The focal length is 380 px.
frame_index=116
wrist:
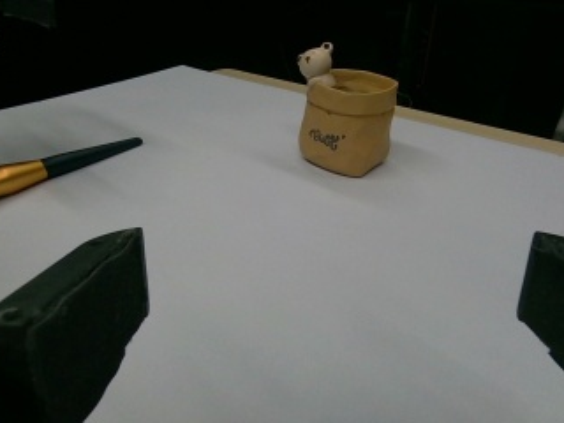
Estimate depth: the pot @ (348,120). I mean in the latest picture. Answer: 31.6 centimetres from the camera.
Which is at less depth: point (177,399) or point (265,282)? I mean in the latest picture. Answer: Point (177,399) is nearer.
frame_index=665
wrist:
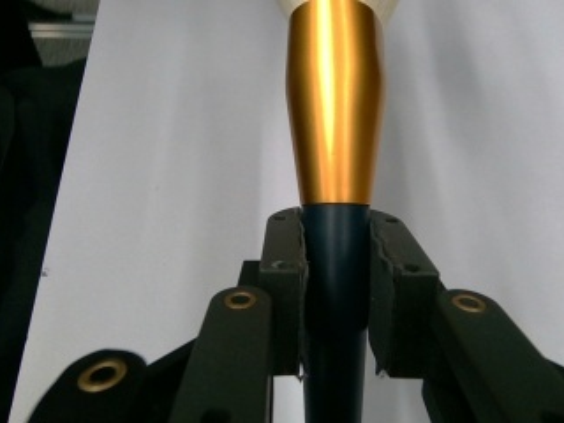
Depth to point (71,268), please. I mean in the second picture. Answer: Depth: 16.4 centimetres.
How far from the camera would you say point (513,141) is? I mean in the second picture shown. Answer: The depth is 20.3 centimetres.
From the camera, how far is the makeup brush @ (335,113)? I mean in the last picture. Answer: It's 8.7 centimetres away.
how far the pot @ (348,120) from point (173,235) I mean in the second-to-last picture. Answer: Best guess: 16.6 centimetres.
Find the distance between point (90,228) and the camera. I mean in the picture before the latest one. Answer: That's 29.3 centimetres.
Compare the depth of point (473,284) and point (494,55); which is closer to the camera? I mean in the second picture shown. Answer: I'd say point (473,284).
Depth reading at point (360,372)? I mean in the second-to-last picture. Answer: It's about 18.5 centimetres away.
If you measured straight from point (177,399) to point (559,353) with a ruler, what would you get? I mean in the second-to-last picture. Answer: Estimated: 15.8 centimetres.
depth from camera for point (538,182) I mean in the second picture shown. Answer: Looks like 19.3 centimetres.
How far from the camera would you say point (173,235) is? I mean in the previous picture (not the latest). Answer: I'd say 28.2 centimetres.
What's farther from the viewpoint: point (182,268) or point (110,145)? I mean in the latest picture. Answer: Point (110,145) is deeper.
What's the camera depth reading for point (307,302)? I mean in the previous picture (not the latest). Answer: 22.4 centimetres from the camera.
